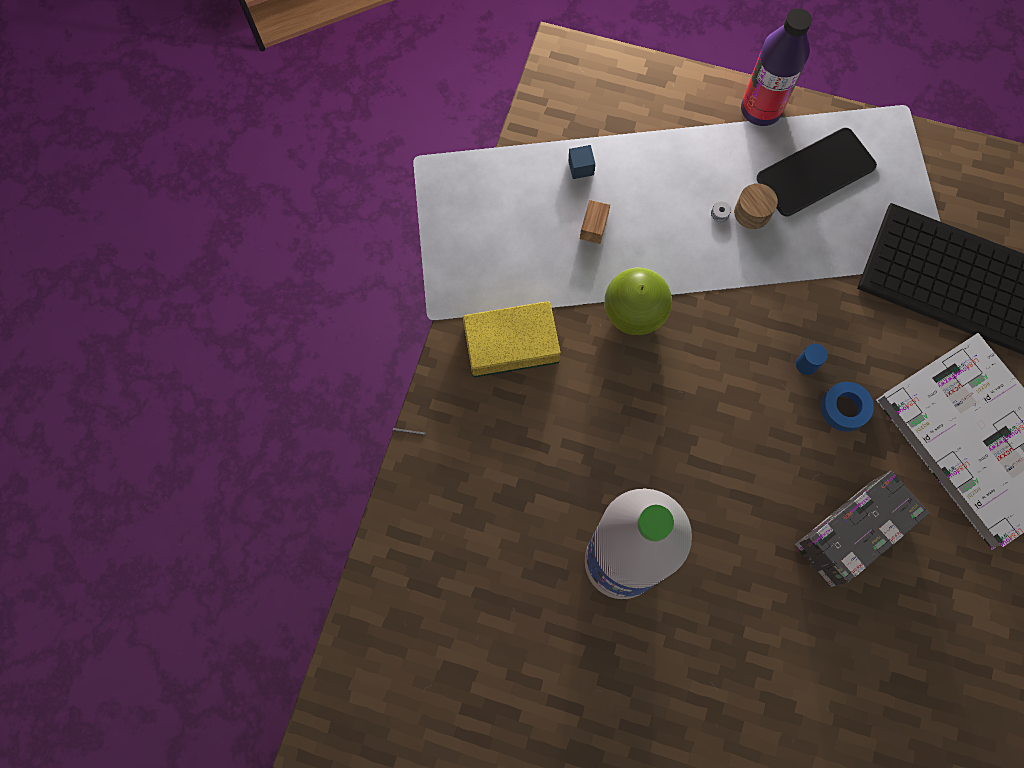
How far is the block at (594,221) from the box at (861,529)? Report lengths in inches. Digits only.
19.6

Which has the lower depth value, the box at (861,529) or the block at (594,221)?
box

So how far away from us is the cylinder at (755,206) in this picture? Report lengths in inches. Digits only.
47.2

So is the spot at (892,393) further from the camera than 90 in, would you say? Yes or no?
No.

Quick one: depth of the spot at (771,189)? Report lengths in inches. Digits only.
47.5

